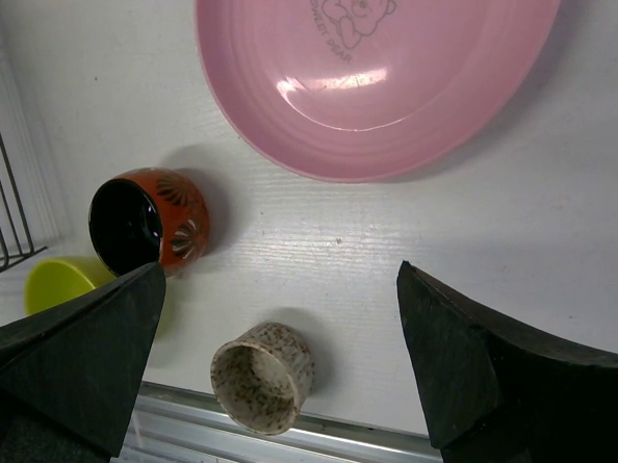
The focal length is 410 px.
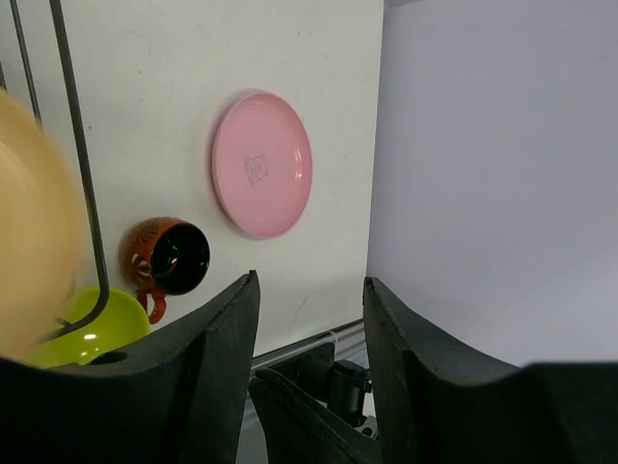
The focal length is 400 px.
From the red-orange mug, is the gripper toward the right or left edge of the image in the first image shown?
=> Right.
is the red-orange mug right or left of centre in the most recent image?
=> Left.
